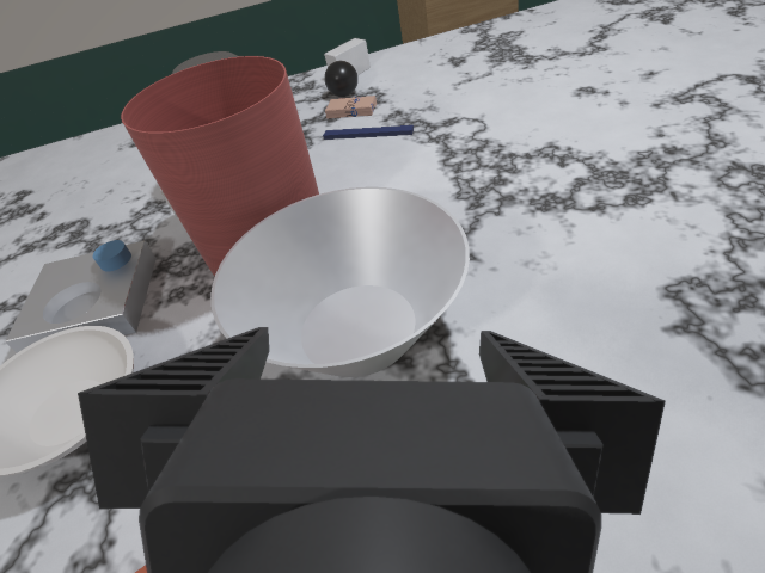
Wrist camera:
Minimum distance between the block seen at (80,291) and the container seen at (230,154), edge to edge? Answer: 0.051 m
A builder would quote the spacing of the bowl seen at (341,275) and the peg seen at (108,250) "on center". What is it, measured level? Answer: 0.233 m
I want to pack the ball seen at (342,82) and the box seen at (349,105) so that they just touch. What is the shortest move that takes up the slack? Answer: 0.014 m
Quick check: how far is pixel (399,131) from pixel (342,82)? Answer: 0.129 m
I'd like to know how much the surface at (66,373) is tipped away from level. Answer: 32 degrees
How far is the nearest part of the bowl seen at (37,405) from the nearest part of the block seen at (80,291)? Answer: 0.014 m
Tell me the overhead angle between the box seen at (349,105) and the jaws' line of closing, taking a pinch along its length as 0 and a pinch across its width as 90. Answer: 10 degrees
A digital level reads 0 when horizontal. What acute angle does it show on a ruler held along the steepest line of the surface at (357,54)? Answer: 90 degrees
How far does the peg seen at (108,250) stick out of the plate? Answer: 0.012 m
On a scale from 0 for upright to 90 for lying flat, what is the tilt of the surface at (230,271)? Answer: 31 degrees
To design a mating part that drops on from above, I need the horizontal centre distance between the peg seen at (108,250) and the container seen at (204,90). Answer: 0.129 m
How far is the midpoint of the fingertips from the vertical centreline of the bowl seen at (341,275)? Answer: 0.137 m
